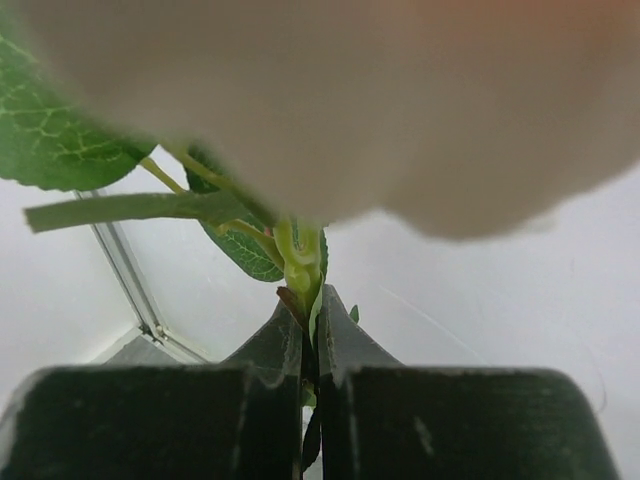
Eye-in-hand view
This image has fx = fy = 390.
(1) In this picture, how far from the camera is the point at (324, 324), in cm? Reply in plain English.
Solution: The point at (324, 324) is at a depth of 10.3 centimeters.
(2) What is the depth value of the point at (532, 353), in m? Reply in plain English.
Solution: The range from the camera to the point at (532, 353) is 0.274 meters.
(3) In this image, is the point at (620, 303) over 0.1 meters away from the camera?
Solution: yes
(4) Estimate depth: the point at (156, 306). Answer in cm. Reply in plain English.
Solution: The distance from the camera to the point at (156, 306) is 66.0 centimeters.
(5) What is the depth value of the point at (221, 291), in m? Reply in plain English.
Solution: The point at (221, 291) is at a depth of 0.494 meters.
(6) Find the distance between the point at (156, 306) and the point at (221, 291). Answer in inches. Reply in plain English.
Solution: Between the point at (156, 306) and the point at (221, 291), the distance is 9.1 inches.
